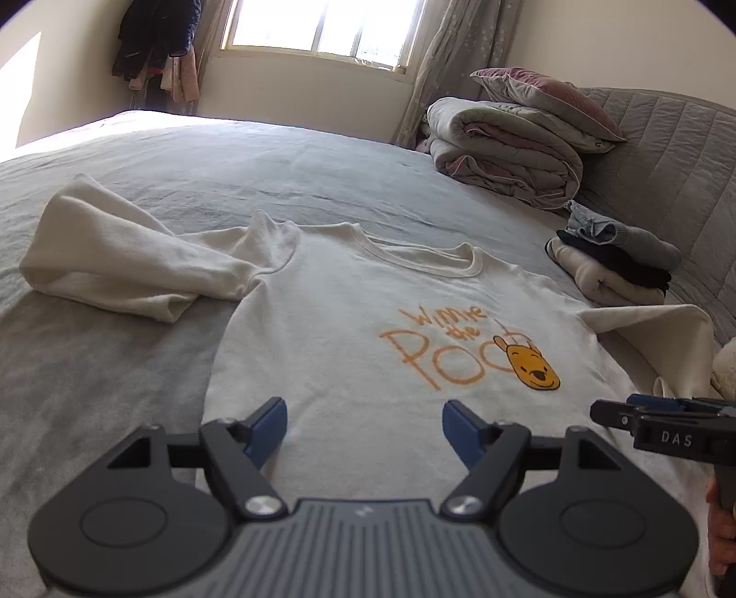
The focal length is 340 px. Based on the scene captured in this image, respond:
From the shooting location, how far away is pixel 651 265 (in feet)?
1.284

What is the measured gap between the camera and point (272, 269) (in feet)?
0.864

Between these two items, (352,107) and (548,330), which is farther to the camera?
(352,107)

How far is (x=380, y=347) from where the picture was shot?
0.221 metres

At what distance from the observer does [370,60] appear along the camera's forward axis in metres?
2.022

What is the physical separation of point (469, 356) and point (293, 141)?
0.923 meters

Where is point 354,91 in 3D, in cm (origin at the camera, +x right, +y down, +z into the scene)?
(-5.8, -166.4, 205.5)

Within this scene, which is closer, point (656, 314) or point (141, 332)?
point (141, 332)

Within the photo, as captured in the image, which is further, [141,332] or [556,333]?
[556,333]

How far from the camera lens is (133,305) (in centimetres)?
18.1

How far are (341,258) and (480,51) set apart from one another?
8.394 ft

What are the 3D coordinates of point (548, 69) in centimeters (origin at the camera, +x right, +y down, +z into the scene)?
(109.1, -149.8, 138.4)

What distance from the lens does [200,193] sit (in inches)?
15.37

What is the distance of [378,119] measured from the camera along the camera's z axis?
7.143ft

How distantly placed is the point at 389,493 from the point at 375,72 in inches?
103.72

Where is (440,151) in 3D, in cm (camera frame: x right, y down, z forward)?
(25.7, -57.2, 101.6)

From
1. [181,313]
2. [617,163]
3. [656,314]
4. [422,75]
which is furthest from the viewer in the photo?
[422,75]

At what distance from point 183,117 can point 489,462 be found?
1.627 metres

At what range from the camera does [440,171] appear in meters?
1.013

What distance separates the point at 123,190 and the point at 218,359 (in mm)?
379

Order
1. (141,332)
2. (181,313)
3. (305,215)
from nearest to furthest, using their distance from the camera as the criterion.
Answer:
(141,332) < (181,313) < (305,215)

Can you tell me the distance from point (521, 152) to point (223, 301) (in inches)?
41.80

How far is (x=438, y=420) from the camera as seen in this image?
0.180 meters
